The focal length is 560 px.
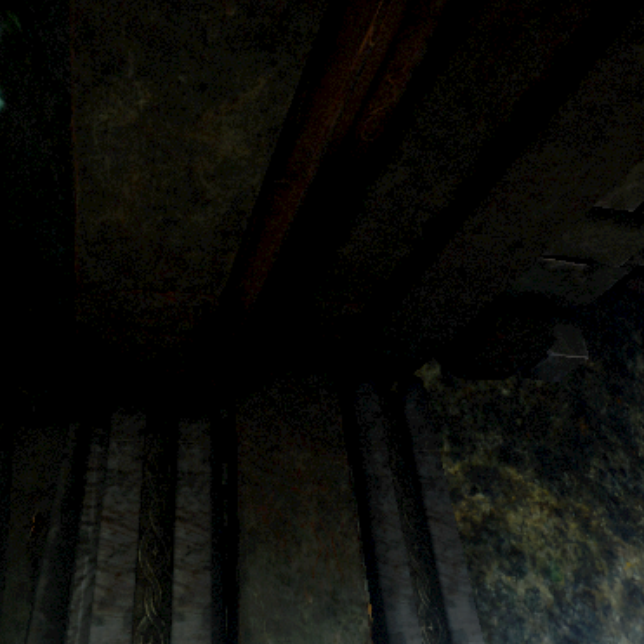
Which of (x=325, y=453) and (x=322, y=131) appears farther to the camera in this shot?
(x=325, y=453)

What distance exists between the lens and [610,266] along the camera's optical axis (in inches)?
130

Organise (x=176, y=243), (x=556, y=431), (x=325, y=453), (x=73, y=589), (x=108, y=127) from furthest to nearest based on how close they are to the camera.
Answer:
(x=556, y=431)
(x=325, y=453)
(x=73, y=589)
(x=176, y=243)
(x=108, y=127)

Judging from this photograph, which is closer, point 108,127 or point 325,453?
point 108,127

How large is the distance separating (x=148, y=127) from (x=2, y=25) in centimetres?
117

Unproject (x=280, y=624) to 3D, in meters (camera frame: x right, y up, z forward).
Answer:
(-0.20, -1.30, 2.44)

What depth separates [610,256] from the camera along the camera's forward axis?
9.90 ft

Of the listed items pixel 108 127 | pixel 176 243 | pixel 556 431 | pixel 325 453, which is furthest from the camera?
pixel 556 431

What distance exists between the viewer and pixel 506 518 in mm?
3254

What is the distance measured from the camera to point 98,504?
100 inches

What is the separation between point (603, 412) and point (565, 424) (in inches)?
15.0

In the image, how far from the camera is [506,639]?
9.47ft

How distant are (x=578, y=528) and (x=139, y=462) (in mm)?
2506

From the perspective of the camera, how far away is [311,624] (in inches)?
97.9

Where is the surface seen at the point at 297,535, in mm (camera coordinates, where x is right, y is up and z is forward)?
(-131, -1000, 2656)

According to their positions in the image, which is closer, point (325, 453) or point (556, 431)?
point (325, 453)

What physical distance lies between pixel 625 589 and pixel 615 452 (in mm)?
847

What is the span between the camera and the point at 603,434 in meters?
3.79

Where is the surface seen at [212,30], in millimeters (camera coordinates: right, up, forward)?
(-250, 654, 1203)

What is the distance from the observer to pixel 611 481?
363 centimetres

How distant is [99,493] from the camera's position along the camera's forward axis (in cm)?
257

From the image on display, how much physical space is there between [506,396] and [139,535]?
7.46 feet

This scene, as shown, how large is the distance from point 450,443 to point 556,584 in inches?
34.5
